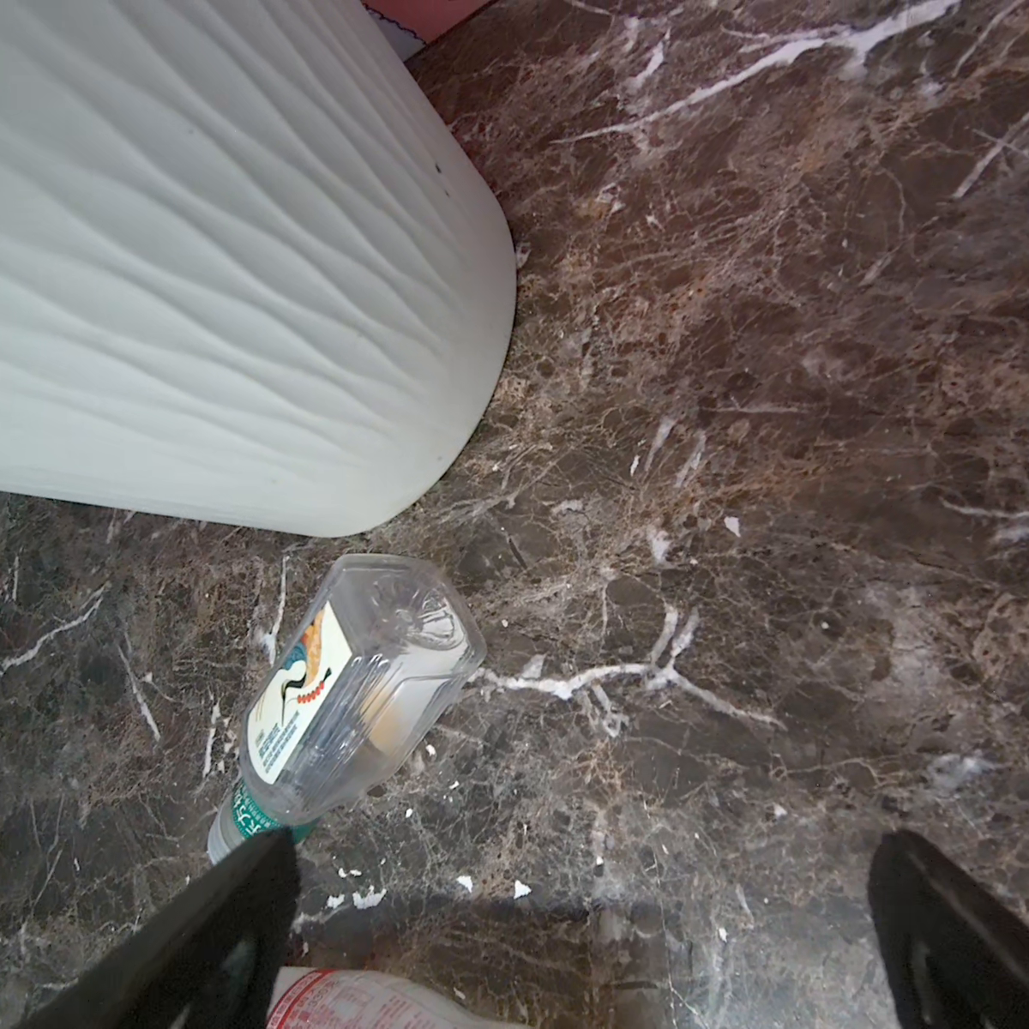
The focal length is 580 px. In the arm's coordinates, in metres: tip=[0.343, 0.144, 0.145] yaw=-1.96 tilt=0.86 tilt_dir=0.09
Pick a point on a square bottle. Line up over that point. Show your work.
Square bottle: pixel (352, 695)
Going straight down, the gripper lands at: (748, 775)
Error right in the picture ≈ -0.125 m
Error up in the picture ≈ 0.026 m
Picture right, in the arm's axes = (cos(yaw), sin(yaw)) = (cos(-1.96), sin(-1.96)) = (-0.379, -0.925)
Picture up, in the arm's axes = (-sin(yaw), cos(yaw)) = (0.925, -0.379)
Move = error right · picture right + error up · picture up = -0.125 · (-0.379, -0.925) + 0.026 · (0.925, -0.379) = (0.071, 0.106) m
Target = tip + move = (0.343, 0.144) + (0.071, 0.106) = (0.414, 0.250) m
Distance to move = √(0.071² + 0.106²) = 0.128 m
Already lined up (within 0.02 m)? 0.128 ≥ 0.02, so no
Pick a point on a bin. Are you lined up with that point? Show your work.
Bin: pixel (75, 267)
Going straight down, the gripper lands at: (748, 775)
Error right in the picture ≈ -0.119 m
Error up in the picture ≈ 0.123 m
Picture right, in the arm's axes = (cos(yaw), sin(yaw)) = (cos(-1.96), sin(-1.96)) = (-0.379, -0.925)
Picture up, in the arm's axes = (-sin(yaw), cos(yaw)) = (0.925, -0.379)
Move = error right · picture right + error up · picture up = -0.119 · (-0.379, -0.925) + 0.123 · (0.925, -0.379) = (0.159, 0.063) m
Target = tip + move = (0.343, 0.144) + (0.159, 0.063) = (0.502, 0.207) m
Distance to move = √(0.159² + 0.063²) = 0.171 m
Lined up (within 0.02 m)? 0.171 ≥ 0.02, so no
